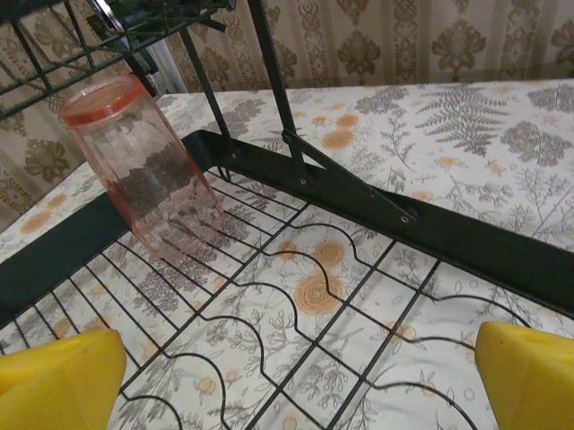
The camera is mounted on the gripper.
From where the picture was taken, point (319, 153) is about 25.8 cm away.
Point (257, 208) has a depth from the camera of 37.3 cm.
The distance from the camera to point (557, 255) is 18.7 cm.
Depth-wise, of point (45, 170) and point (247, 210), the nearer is point (247, 210).
